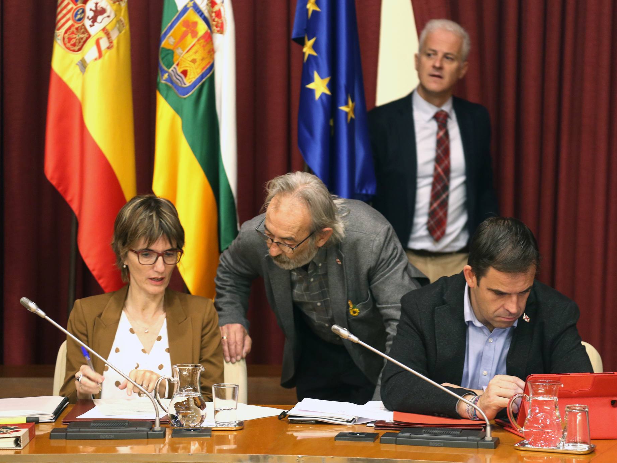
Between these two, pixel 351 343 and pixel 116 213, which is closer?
pixel 351 343

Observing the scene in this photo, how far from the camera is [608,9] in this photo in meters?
7.79

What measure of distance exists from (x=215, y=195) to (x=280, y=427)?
3.19 metres

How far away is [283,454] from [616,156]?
448 cm

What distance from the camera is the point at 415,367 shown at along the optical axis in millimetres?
4734

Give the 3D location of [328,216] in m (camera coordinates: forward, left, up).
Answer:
(5.44, -0.07, 0.05)

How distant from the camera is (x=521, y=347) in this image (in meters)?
4.68

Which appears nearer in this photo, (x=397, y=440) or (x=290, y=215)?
(x=397, y=440)

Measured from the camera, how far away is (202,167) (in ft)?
23.9

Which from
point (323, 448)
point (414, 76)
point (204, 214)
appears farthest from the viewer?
point (414, 76)

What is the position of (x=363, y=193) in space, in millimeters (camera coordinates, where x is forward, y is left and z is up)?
(7145, -248, 174)

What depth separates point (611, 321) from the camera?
7.88 m

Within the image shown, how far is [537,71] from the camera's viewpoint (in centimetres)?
805

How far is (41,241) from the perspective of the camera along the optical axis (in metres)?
8.41

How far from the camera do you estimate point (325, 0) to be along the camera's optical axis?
7.12m

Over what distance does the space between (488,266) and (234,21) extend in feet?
11.7

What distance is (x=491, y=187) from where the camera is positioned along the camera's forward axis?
7578 mm

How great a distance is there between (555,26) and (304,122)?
1.61m

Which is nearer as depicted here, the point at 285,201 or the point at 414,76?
the point at 285,201

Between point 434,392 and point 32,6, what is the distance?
453cm

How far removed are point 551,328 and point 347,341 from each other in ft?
4.04

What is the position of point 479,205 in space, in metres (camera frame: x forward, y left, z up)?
(7.49, -0.81, 0.13)

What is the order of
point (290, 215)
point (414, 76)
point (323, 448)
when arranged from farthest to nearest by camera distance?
point (414, 76) > point (290, 215) > point (323, 448)
